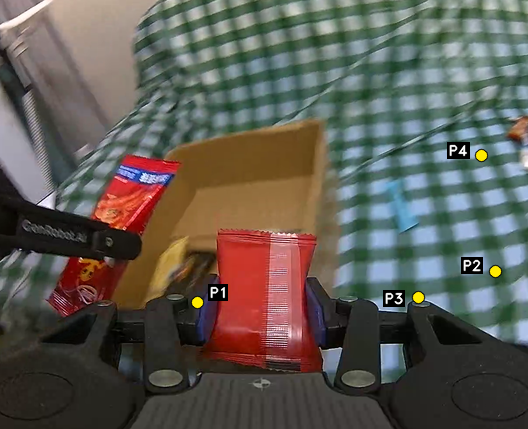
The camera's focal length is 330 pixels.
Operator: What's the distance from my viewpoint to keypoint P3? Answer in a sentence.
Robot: Its depth is about 33.9 cm.
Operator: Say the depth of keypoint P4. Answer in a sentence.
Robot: It's roughly 45.9 cm from the lens.
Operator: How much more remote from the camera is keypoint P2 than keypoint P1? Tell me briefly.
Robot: Around 21.1 cm deeper.
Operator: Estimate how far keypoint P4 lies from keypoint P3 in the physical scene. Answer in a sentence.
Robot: I get 29.7 cm.
